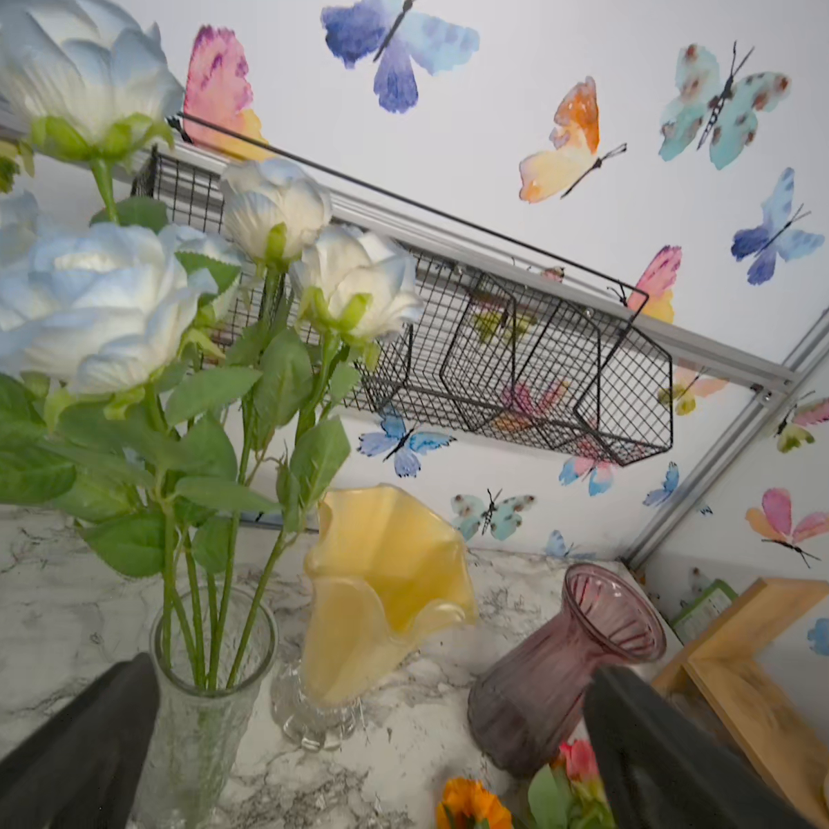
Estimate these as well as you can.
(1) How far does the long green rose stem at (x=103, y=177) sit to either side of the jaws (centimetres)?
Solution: Left: 11.9 centimeters
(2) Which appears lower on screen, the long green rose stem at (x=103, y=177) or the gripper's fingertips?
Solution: The gripper's fingertips
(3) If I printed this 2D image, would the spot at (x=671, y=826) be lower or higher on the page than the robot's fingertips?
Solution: Lower
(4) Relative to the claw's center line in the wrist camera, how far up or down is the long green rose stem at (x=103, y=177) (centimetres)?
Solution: Up: 8.6 centimeters
